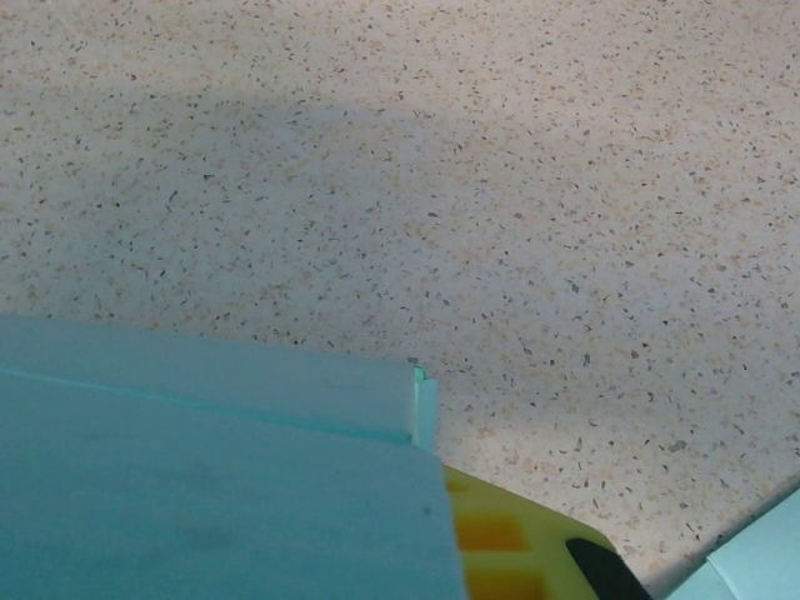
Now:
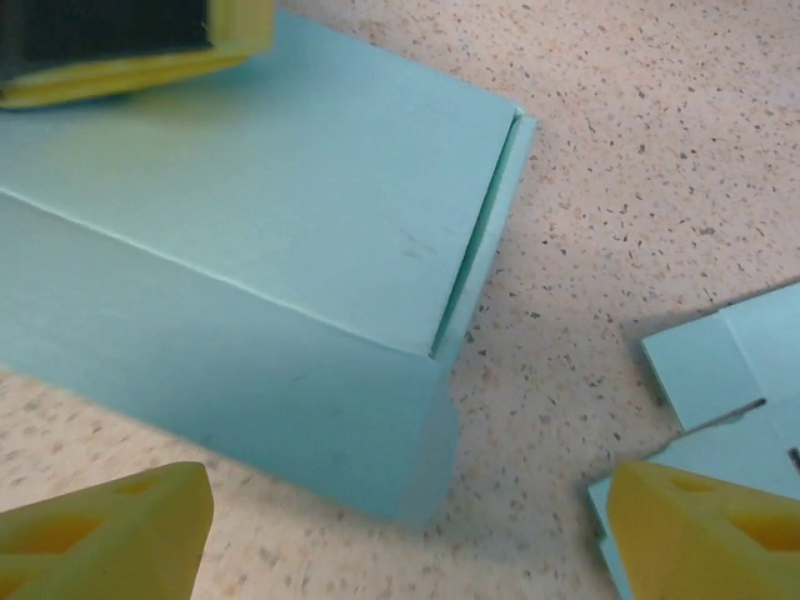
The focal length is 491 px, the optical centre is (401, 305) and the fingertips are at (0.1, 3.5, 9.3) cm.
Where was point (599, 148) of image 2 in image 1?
[539, 372]
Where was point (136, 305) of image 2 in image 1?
out of view
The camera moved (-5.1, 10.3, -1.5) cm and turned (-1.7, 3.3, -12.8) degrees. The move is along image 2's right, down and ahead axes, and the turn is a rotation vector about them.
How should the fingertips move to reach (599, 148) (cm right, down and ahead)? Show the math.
Match in image 1: (539, 372)
Lens distortion: small
With the camera's turn undone = (539, 372) rotated by (1.7, -3.3, 12.8) degrees = (492, 382)
Shift in y = 382 - 148 = 234 px
Pixels from centre = 382 - 305 = 77 px
Depth = (focal length * move down - pixels from centre * move ahead) / shift = (491 * 10.3 - 77 * (-1.5)) / 234 = (5057.3 - (-115.5)) / 234 = 5172.8 / 234 = 22.1 cm
Right of the camera = (x - centre x) * depth / focal length = (599 - 401) * 22.1 / 491 = 8.9 cm
Down from the camera = (y - centre y) * depth / focal length = (148 - 305) * 22.1 / 491 = -7.1 cm
Offset = (right, down, depth) - fingertips = (8.9, -7.1, 22.1) - (0.1, 3.5, 9.3) = (8.8, -10.6, 12.8) cm
If I closed now, would that point be between the fingertips? no
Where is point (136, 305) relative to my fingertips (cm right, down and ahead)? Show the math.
Match in image 1: out of view, so can't triangulate
Depth by eye: about 12.4 cm
Right of the camera = (x - centre x) * depth / focal length = (136 - 401) * 12.4 / 491 = -6.7 cm
Down from the camera = (y - centre y) * depth / focal length = (305 - 305) * 12.4 / 491 = 0.0 cm
Offset = (right, down, depth) - fingertips = (-6.7, 0.0, 12.4) - (0.1, 3.5, 9.3) = (-6.8, -3.5, 3.1) cm
If I closed now, would that point be between the fingertips? no
